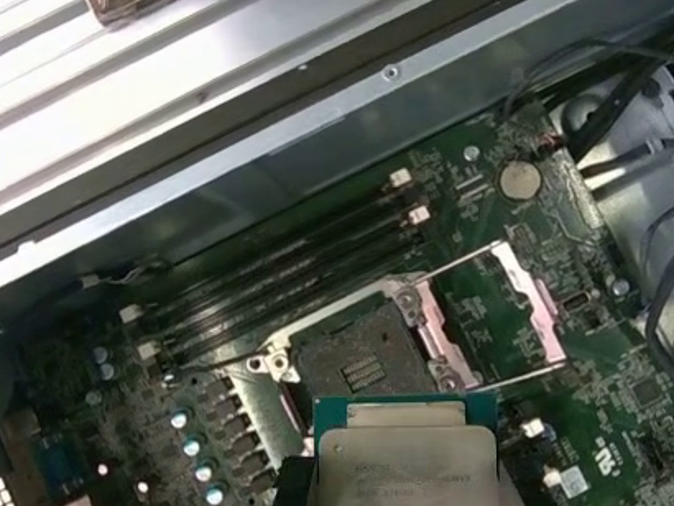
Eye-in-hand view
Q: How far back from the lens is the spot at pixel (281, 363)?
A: Close to 32.7 cm.
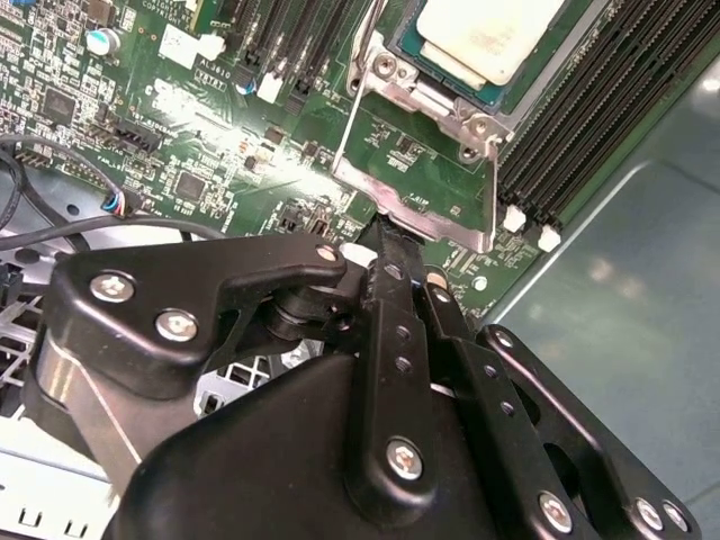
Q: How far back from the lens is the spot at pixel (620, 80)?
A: Close to 17.8 cm.
